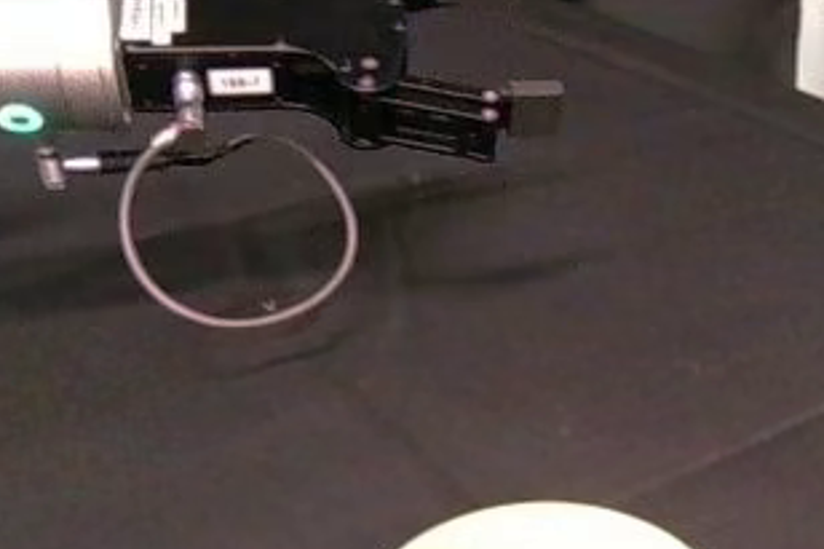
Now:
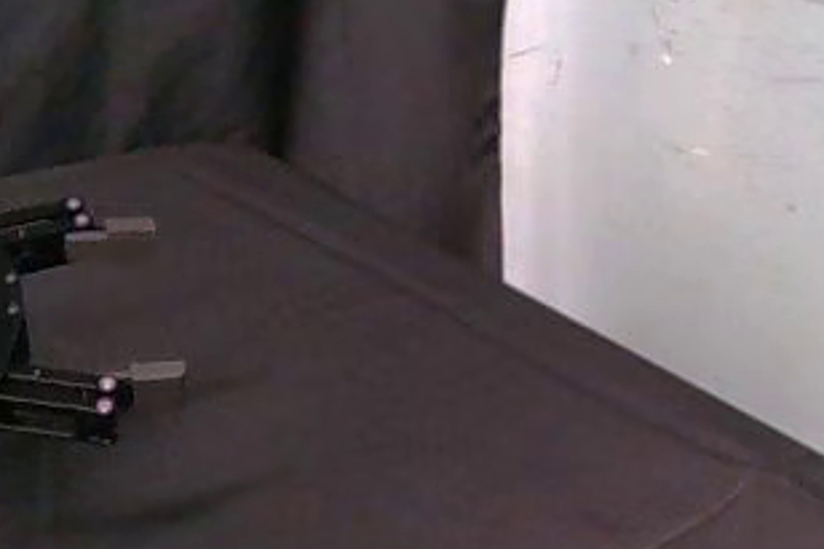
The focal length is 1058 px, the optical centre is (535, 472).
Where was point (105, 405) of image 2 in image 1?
[489, 114]
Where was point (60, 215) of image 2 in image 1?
out of view
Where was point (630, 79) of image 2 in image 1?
out of view
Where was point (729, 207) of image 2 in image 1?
out of view
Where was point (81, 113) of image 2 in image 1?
out of view
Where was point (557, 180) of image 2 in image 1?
out of view
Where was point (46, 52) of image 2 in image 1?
out of view
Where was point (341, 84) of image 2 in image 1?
out of view
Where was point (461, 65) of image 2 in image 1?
out of view
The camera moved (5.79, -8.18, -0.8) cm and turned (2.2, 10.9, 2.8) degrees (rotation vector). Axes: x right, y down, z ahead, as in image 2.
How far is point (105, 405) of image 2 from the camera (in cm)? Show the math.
Match in image 1: (489, 114)
Lens distortion: small
Corrected for the turn = (489, 114) rotated by (-2.2, -10.9, -2.8) degrees = (268, 157)
Shift in y = 157 - 405 = -248 px
Pixels from centre = 157 - 472 = -315 px
Depth = (focal length * move down - pixels from centre * move ahead) / shift = (1058 * (-8.18) - (-315) * (-0.8)) / (-248) = (-8654.44 - 252) / (-248) = -8906.44 / (-248) = 35.9 cm
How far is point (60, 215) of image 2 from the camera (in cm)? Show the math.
Match in image 1: out of view, so can't triangulate
Estimated depth ~ 40.4 cm
